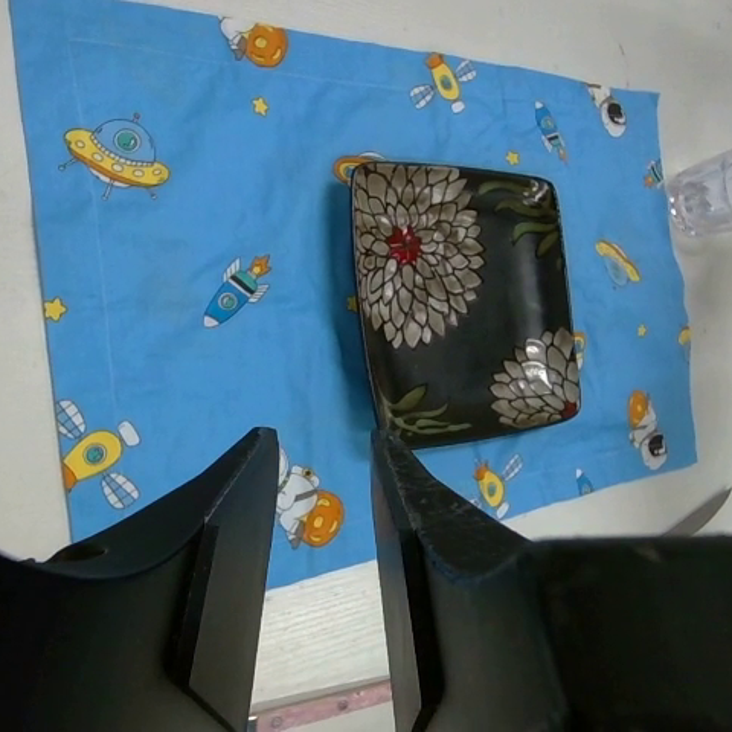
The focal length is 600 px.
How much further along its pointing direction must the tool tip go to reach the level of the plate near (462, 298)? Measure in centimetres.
24.0

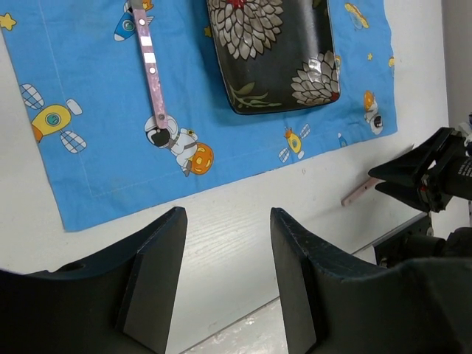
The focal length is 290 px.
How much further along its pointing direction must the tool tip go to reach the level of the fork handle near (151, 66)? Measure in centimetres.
19.2

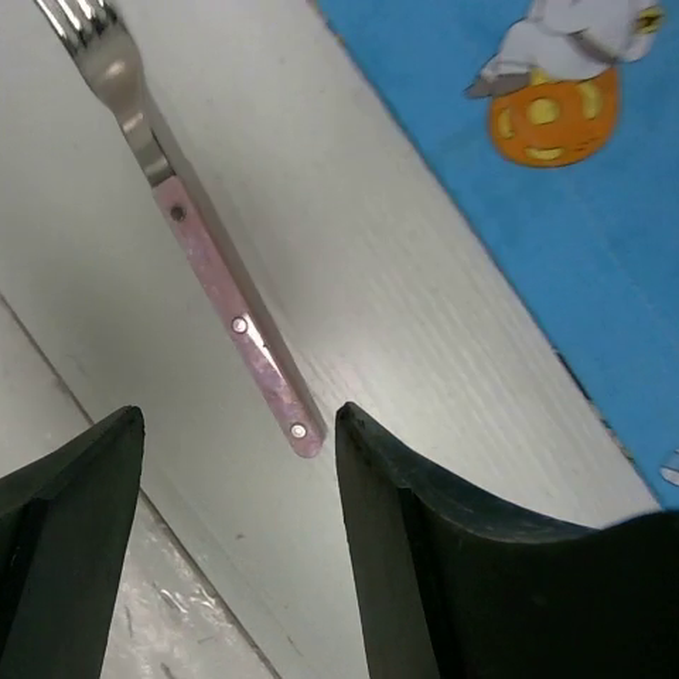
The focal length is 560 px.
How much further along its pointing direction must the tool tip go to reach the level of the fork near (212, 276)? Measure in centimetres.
7.1

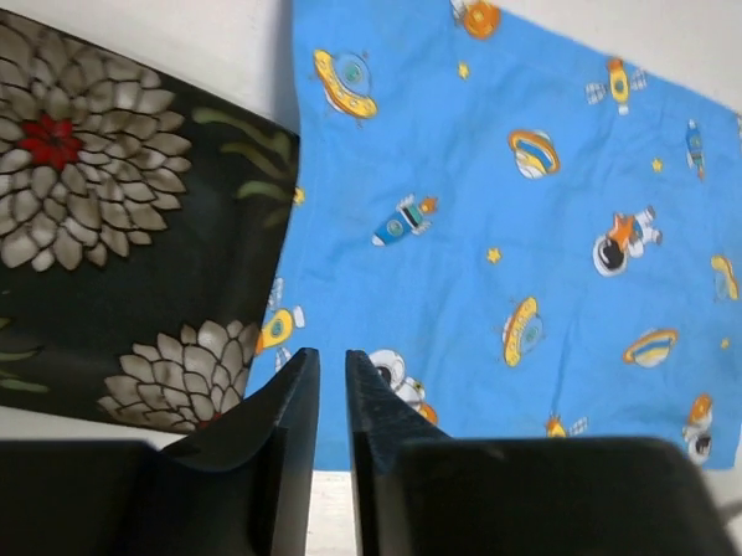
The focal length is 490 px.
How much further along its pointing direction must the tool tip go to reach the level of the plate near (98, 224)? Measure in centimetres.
12.7

